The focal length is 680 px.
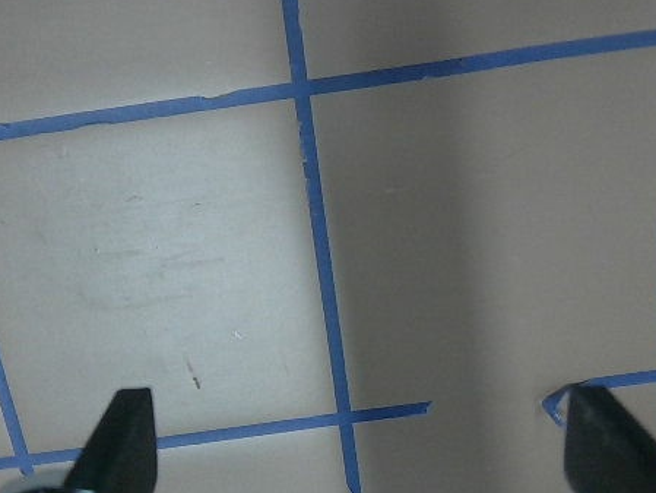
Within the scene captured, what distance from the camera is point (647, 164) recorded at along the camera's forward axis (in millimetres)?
448

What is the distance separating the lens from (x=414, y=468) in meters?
0.515

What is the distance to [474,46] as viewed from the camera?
419 mm

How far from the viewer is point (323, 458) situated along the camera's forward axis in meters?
0.508

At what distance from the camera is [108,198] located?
438 mm

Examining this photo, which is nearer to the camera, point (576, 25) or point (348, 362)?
point (576, 25)

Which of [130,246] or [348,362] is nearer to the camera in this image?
[130,246]

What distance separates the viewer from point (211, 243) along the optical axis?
0.452 meters

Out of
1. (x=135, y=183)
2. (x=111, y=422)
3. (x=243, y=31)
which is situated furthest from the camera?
(x=135, y=183)

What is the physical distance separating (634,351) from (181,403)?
0.324 meters

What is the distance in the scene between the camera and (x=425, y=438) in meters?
0.507

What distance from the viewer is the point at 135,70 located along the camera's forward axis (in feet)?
1.359

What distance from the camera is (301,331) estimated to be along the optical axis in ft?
1.558

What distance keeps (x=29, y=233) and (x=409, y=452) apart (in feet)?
1.015

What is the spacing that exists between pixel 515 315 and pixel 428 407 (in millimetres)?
91

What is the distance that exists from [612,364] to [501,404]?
83 millimetres

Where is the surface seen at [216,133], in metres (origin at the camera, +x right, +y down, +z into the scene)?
(-0.070, -0.071, 0.429)

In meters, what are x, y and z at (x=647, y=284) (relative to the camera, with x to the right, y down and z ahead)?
(0.219, 0.026, 0.476)

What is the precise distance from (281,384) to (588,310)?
0.220 meters

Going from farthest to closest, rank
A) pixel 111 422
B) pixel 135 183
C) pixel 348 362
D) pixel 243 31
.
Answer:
pixel 348 362
pixel 135 183
pixel 243 31
pixel 111 422

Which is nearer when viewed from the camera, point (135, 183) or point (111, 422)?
point (111, 422)

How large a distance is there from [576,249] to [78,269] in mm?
334

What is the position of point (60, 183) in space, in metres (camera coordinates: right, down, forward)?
(-0.172, -0.040, 0.434)
